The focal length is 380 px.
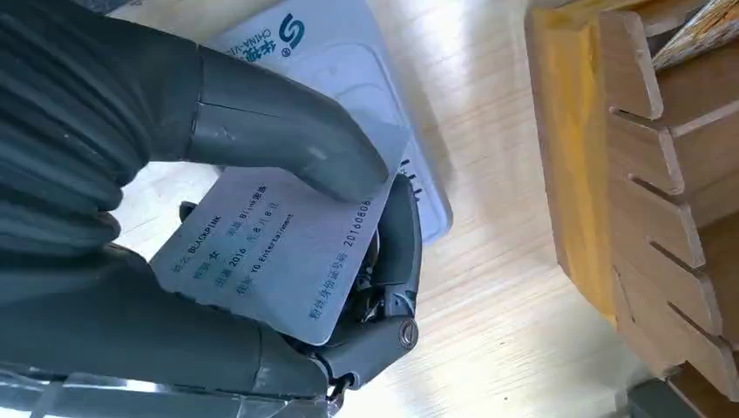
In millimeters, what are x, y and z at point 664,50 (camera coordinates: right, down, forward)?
(108, -60, 137)

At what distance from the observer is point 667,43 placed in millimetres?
133

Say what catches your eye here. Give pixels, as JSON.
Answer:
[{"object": "card", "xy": [270, 252]}]

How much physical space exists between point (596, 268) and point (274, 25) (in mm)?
204

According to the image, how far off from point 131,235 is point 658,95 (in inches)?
9.34

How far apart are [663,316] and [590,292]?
0.217 ft

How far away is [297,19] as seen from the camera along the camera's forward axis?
151mm

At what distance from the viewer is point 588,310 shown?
0.292 metres

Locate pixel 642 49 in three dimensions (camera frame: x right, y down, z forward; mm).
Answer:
(89, -53, 122)

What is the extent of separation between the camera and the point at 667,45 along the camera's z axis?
0.134 meters

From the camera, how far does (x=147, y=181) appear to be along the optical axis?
18.5 centimetres

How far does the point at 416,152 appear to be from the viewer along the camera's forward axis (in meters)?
0.178

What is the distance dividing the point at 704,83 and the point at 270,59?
16.8 cm

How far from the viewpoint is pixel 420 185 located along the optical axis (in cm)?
18.6

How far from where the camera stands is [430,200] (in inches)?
7.51
